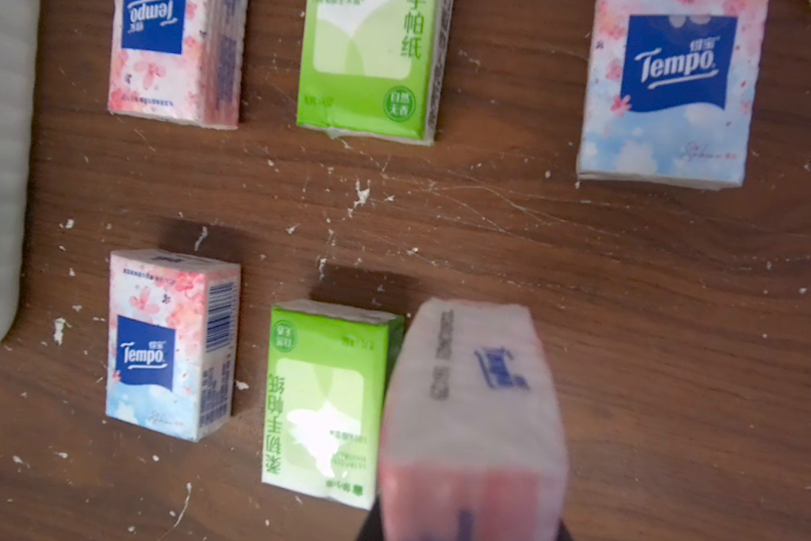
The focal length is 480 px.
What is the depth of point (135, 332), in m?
0.22
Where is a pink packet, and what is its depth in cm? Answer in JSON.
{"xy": [472, 432], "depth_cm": 6.6}
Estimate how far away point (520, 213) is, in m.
0.20
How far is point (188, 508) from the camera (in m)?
0.25
